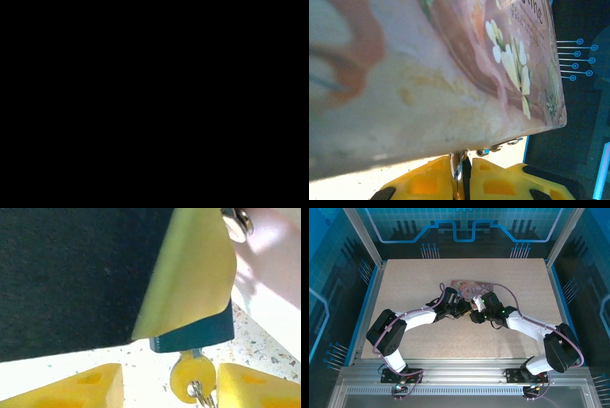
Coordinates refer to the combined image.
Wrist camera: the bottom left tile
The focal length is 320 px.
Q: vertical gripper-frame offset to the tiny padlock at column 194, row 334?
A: 18 mm up in the tool frame.
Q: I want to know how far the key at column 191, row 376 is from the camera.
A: That's 99 mm.
